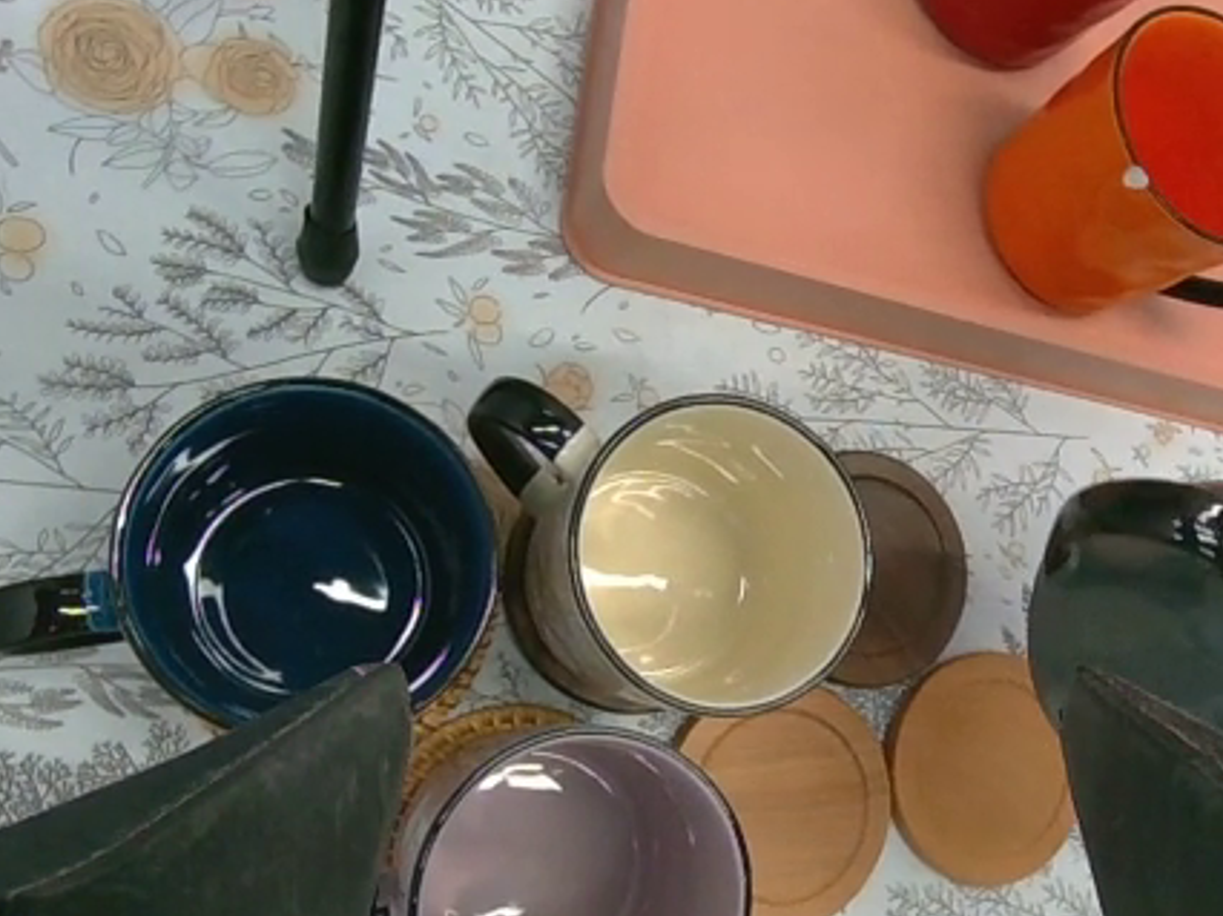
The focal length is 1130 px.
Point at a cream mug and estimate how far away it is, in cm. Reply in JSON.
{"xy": [696, 572], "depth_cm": 39.1}
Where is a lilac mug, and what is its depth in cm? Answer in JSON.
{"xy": [569, 880], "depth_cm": 36.3}
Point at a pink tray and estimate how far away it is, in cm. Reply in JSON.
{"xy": [785, 136], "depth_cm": 42.3}
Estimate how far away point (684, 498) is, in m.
0.386
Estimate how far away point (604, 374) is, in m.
0.402
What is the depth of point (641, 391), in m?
0.406
